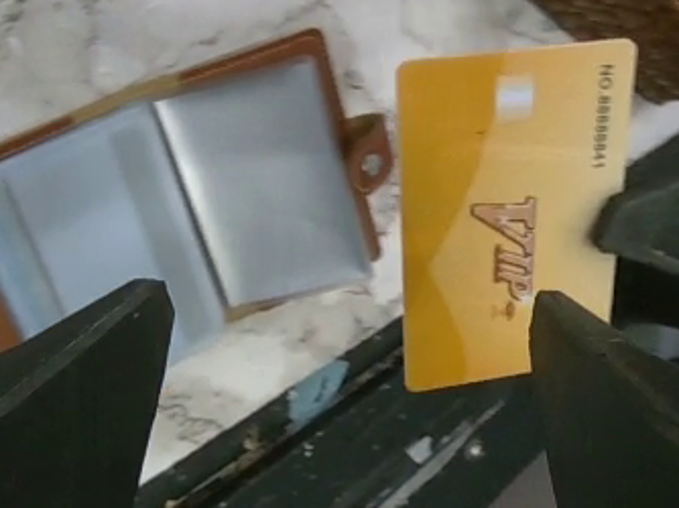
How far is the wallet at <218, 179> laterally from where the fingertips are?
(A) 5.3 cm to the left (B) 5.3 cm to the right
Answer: A
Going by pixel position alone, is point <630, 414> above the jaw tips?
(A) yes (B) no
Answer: B
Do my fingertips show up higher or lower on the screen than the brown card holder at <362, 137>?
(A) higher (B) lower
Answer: B
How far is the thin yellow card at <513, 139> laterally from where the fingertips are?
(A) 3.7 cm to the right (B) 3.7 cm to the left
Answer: A
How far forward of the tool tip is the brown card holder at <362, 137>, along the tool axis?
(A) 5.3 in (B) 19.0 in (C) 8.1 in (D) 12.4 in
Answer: A
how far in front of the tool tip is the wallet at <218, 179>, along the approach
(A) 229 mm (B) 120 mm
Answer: B
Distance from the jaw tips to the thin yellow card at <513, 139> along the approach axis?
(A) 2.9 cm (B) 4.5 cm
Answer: B
